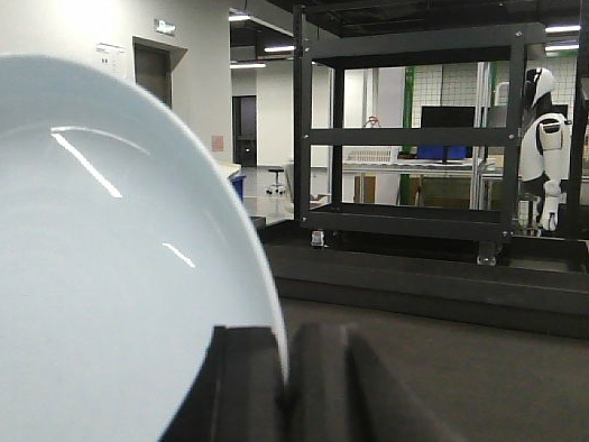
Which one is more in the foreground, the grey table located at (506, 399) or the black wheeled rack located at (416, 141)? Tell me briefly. The closer one is the grey table.
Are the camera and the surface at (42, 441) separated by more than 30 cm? no
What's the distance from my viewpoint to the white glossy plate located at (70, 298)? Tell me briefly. Approximately 16.1 cm.
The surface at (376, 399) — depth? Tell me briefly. It's 8.5 cm away.
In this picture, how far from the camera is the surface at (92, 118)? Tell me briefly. The camera is 16.0 cm from the surface at (92, 118).
